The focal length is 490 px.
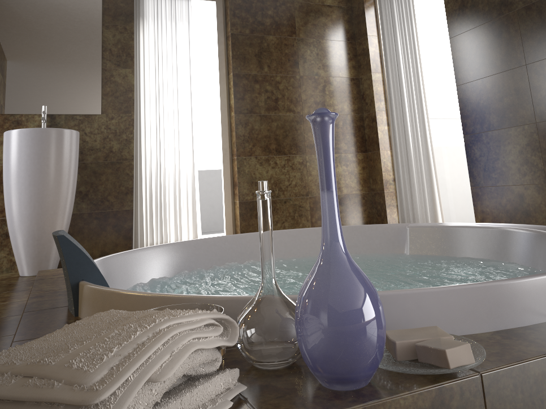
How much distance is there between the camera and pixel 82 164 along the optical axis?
3566 mm

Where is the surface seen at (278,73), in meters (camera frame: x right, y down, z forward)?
(0.05, -1.14, 4.17)

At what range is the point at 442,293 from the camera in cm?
97

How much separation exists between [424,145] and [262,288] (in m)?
3.10

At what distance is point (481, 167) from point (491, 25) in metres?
0.95

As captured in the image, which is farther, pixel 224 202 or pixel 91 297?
pixel 224 202

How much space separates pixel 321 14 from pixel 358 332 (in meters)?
4.11

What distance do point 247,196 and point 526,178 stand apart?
2.04m

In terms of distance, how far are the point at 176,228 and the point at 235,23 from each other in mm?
1771

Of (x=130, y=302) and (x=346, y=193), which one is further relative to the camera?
(x=346, y=193)

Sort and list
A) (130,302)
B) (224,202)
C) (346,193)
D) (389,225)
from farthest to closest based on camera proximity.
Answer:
(346,193)
(224,202)
(389,225)
(130,302)

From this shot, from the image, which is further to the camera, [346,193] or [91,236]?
[346,193]

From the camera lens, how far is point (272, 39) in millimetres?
4149

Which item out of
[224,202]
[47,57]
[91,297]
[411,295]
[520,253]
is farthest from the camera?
[224,202]

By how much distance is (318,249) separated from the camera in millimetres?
2636

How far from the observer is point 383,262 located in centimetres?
225

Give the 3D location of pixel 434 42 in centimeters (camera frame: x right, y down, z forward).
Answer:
(149, -146, 426)

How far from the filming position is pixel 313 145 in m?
4.29

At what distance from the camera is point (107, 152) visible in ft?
11.9

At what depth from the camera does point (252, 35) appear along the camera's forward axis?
4072 mm

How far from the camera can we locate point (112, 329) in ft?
2.49

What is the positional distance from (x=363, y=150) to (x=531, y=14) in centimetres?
199

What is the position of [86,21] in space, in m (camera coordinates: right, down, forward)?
(-1.43, -1.38, 3.54)
